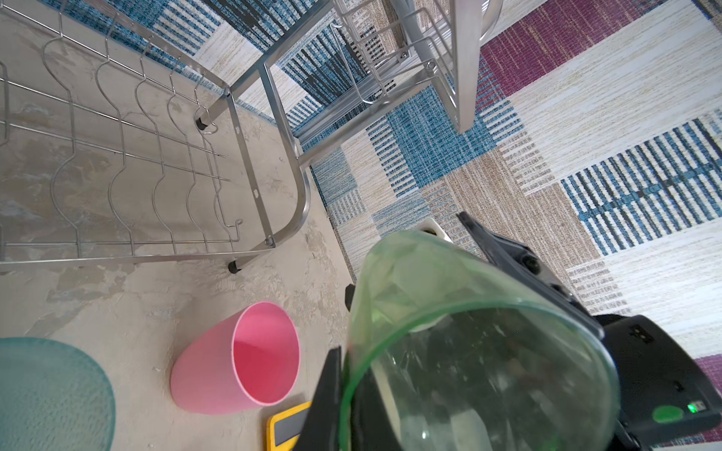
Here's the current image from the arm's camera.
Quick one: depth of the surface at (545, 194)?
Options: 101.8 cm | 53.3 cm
53.3 cm
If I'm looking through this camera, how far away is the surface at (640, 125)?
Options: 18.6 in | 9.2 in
18.6 in
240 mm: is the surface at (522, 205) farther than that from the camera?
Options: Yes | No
Yes
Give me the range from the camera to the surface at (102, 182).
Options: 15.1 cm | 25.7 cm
25.7 cm
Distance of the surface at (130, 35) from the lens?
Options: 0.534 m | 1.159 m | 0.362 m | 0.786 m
0.362 m
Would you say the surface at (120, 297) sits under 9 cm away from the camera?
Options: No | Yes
No
